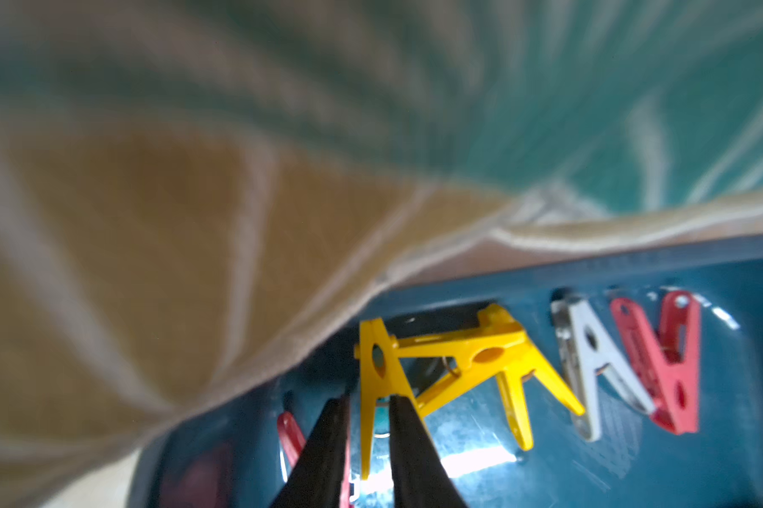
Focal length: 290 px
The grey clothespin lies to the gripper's right.
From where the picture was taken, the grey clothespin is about 12.4 centimetres away.
